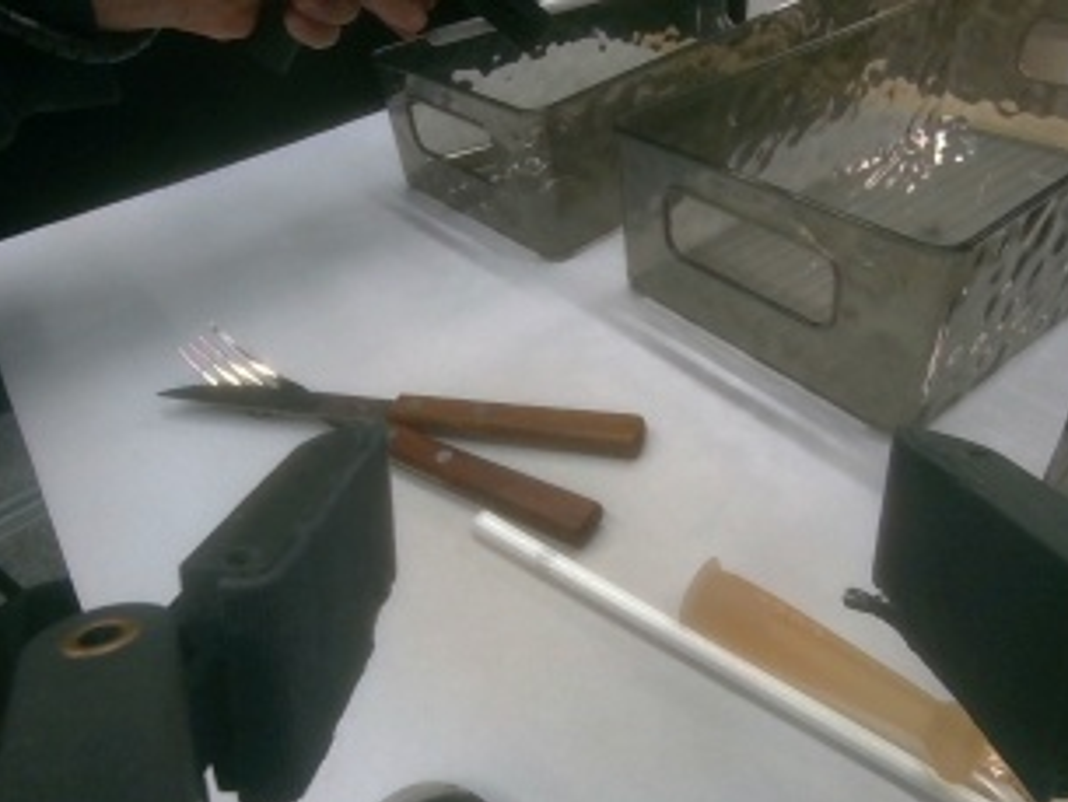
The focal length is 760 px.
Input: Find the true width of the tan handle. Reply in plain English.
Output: The true width of the tan handle is 17 mm.
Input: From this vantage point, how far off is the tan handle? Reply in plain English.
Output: Looking through the camera, the tan handle is about 196 mm away.
